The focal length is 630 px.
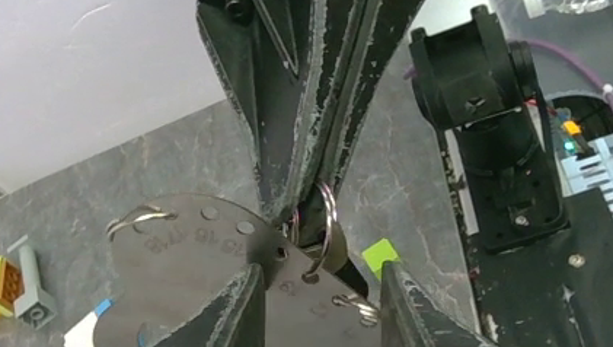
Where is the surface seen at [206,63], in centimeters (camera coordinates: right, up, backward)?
(-13.3, 14.6, -85.1)

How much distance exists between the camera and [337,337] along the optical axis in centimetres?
15.8

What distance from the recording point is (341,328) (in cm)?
15.7

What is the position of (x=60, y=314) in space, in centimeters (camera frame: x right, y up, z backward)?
(-27.6, -15.9, -71.0)

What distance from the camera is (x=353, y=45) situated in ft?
0.492

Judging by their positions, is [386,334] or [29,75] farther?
[29,75]

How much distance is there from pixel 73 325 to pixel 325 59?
24.77 inches

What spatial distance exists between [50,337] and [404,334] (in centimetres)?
67.9

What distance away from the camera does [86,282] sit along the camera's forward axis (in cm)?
72.7

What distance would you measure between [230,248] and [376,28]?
6.3 centimetres

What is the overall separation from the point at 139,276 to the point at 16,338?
2.114 feet

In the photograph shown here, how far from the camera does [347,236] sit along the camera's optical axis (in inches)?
22.74

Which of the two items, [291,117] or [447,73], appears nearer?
[291,117]

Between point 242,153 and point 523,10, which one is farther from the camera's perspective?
point 242,153

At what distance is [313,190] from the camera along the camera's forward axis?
150mm

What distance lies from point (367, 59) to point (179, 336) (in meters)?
0.081

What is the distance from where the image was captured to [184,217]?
0.505ft

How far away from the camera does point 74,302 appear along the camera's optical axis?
0.712m

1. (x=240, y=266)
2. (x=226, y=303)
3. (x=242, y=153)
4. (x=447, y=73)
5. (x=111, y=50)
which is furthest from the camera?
(x=111, y=50)

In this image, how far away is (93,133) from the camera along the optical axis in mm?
931

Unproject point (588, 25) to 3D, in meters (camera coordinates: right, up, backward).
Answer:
(0.277, 0.144, -0.610)

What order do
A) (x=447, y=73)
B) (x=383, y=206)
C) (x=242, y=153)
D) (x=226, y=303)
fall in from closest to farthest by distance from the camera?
(x=226, y=303) < (x=447, y=73) < (x=383, y=206) < (x=242, y=153)

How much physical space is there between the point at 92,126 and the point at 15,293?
10.74 inches
